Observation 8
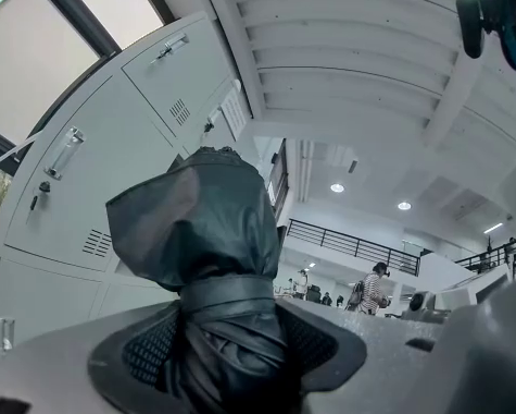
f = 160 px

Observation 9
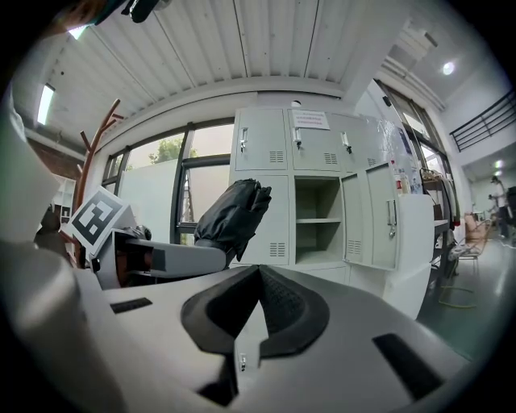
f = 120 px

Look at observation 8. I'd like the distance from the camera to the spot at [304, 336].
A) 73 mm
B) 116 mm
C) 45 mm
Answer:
A)
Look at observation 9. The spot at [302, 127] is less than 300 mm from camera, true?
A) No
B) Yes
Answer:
A)
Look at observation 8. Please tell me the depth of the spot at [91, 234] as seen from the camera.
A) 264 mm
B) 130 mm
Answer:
A)
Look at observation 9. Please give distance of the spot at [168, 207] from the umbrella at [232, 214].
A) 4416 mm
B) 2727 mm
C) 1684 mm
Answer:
C)
